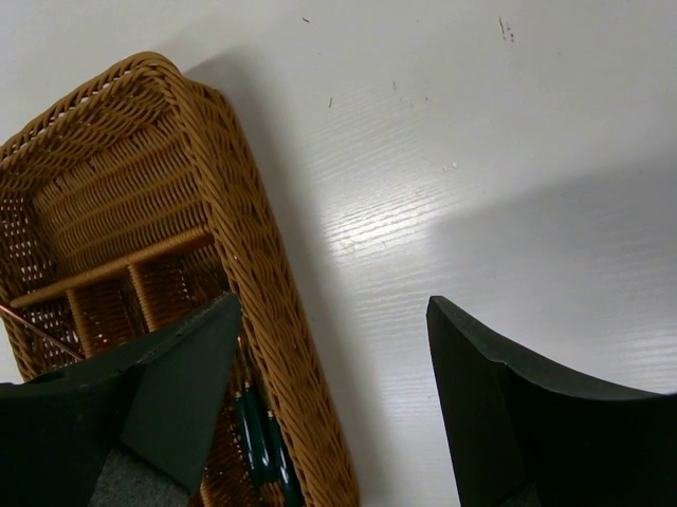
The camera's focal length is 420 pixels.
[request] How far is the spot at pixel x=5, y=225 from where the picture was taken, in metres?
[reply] 0.400 m
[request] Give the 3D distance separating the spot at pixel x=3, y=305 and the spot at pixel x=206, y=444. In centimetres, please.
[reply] 38.7 cm
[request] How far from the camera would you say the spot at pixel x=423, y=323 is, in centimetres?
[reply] 28.7 cm
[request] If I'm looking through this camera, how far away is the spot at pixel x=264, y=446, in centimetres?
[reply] 33.2 cm
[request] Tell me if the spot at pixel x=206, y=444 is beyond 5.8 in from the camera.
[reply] No
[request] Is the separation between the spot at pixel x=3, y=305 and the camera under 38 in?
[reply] Yes
